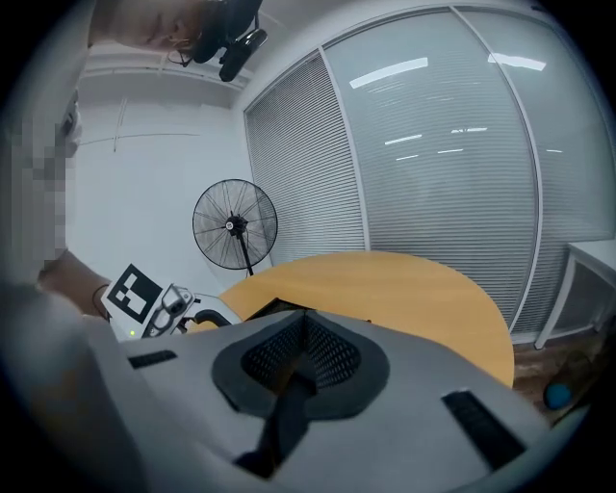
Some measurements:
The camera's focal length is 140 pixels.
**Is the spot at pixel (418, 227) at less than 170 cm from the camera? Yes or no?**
Yes.

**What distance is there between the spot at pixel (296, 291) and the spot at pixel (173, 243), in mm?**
1357 mm.

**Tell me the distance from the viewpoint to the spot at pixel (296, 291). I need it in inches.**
21.4 in.

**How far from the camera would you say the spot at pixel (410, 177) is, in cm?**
67.1 cm.

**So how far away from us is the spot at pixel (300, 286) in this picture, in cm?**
57.4 cm.

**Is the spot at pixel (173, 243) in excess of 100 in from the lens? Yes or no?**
No.

